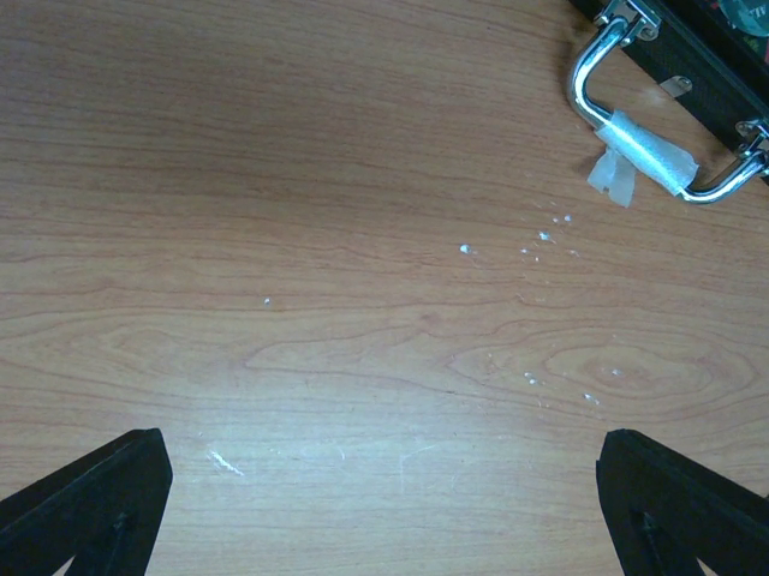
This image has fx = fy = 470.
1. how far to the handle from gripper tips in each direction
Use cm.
right: 10.2, up: 8.9 and forward: 15.8
